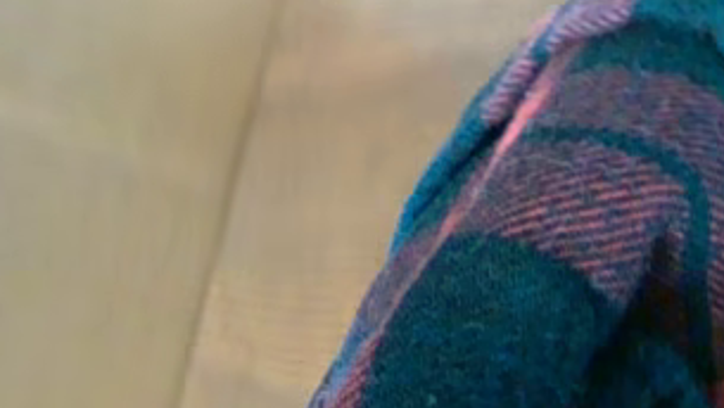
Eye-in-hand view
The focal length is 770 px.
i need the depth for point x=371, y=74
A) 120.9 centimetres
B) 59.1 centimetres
B)
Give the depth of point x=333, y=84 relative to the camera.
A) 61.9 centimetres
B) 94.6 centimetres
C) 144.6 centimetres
A)
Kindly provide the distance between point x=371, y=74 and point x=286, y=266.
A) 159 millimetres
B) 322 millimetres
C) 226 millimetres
A)
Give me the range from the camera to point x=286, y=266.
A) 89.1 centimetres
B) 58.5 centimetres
B)
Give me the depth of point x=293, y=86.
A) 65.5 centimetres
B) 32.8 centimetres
A)
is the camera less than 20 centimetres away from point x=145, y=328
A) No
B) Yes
A)
